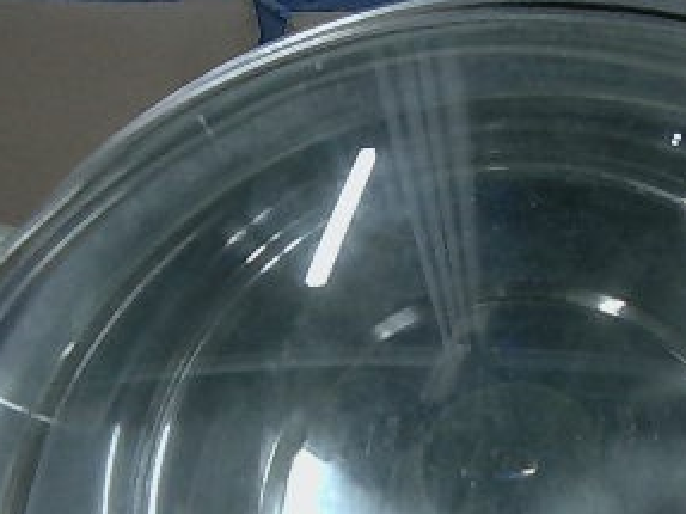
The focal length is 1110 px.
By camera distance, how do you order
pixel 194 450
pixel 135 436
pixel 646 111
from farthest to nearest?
pixel 194 450 → pixel 135 436 → pixel 646 111

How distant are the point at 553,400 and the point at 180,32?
151mm

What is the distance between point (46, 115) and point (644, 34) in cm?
20.4

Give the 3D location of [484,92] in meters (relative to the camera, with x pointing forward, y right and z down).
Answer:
(0.199, 0.025, -0.029)

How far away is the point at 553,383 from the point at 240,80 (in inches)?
5.15

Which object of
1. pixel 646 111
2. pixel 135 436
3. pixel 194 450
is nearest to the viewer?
pixel 646 111

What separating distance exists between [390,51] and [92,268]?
0.216ft

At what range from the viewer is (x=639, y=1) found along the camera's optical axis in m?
0.18

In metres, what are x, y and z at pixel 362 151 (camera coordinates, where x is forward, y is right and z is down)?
(0.216, 0.004, -0.020)

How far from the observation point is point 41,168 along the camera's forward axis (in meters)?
0.34

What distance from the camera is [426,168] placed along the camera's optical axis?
232 mm

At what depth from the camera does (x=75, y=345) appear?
0.21 meters

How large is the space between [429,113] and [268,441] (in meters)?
0.11

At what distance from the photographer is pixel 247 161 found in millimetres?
204

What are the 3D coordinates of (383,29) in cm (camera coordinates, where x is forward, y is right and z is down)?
(19.0, 0.7, -3.8)

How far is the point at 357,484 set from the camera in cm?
28.9

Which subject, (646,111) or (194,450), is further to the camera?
(194,450)

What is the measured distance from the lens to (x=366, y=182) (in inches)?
9.10

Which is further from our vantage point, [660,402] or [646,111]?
[660,402]

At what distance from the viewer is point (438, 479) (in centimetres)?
28.7

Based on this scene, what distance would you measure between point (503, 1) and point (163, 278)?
0.08 meters

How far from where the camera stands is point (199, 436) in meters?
0.27
